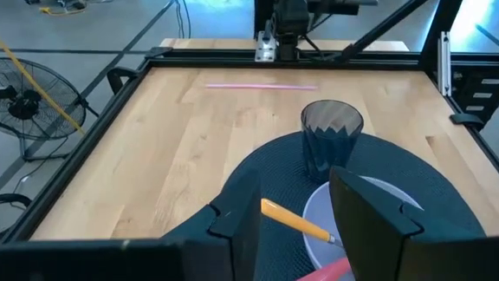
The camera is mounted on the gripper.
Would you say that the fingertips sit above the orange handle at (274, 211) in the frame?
Yes.
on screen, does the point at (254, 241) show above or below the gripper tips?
Below.
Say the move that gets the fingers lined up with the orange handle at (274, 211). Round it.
Left: 0.00 metres, down: 0.12 metres.
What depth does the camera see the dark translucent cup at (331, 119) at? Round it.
0.45 metres.
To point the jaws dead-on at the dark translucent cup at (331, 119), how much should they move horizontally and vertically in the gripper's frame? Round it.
Right: 0.09 metres, down: 0.08 metres.
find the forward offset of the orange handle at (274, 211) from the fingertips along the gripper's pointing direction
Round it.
0.14 metres.
